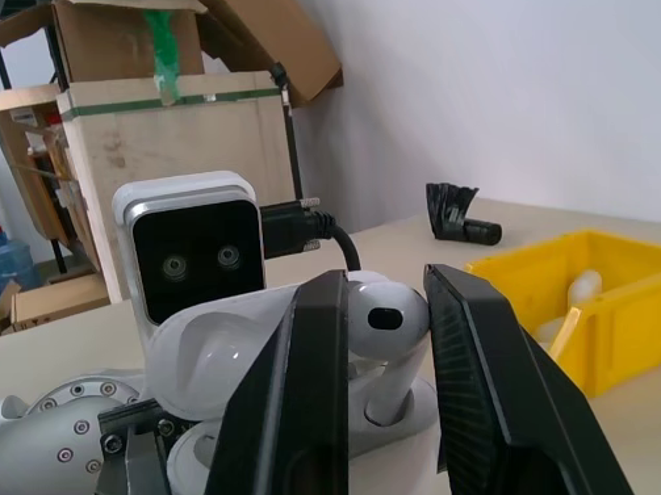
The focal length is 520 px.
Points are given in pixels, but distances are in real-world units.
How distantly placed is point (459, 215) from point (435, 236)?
50 millimetres

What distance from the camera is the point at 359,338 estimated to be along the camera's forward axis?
0.304 feet

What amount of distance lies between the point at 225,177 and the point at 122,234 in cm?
3.9

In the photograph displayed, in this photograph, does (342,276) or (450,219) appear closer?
(342,276)

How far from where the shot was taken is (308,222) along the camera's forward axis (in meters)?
0.211

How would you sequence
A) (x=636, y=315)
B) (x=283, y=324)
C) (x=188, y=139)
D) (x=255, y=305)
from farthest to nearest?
1. (x=188, y=139)
2. (x=636, y=315)
3. (x=255, y=305)
4. (x=283, y=324)

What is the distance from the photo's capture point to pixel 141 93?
1.017m

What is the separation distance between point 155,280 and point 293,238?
5.9 centimetres

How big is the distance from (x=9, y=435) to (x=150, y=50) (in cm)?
95.8

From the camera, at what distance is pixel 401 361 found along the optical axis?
9.4cm

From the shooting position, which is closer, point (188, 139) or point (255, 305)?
point (255, 305)

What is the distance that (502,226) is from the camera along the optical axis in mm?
817

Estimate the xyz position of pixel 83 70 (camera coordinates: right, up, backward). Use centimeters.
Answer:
(-46.1, 33.1, -99.2)

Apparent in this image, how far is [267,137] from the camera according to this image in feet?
3.839

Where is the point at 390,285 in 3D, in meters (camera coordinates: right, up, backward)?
(0.011, -0.007, -0.093)

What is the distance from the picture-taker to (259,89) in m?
1.137

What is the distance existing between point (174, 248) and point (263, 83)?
3.387ft

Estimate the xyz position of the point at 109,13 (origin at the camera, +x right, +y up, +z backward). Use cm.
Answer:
(-40.7, 43.3, -98.1)

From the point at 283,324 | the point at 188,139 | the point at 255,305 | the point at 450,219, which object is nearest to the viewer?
the point at 283,324

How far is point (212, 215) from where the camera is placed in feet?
0.573

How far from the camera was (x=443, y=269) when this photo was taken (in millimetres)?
92

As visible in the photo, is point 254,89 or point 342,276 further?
point 254,89
